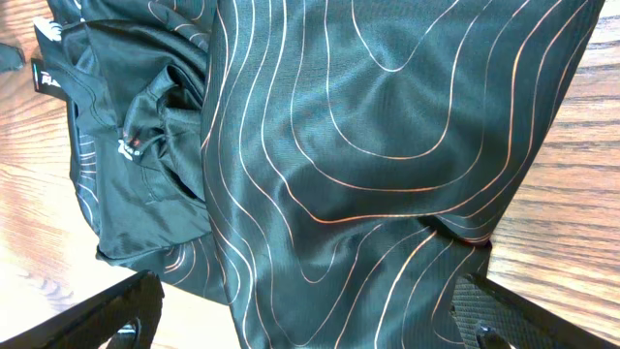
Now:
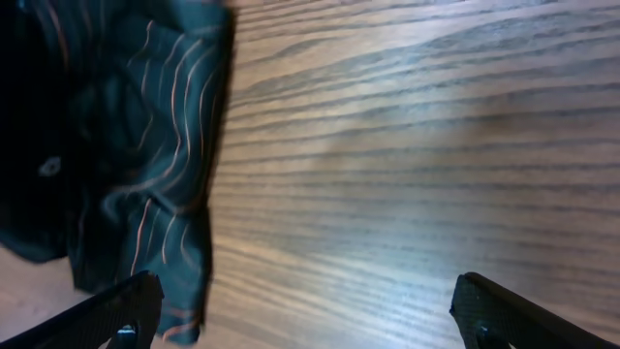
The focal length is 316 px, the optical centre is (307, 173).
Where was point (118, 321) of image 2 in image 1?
on the gripper
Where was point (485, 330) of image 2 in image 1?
on the gripper
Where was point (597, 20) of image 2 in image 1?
out of view
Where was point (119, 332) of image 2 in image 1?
on the gripper
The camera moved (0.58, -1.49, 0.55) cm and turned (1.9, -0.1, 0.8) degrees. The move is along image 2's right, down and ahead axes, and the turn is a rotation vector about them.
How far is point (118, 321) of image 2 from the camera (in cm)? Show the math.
Same point in image 1: it moves with the camera, so can't triangulate
Depth by eye: about 7.4 cm
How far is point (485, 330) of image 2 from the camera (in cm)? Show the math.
Same point in image 1: it moves with the camera, so can't triangulate
Depth by eye: about 8.0 cm
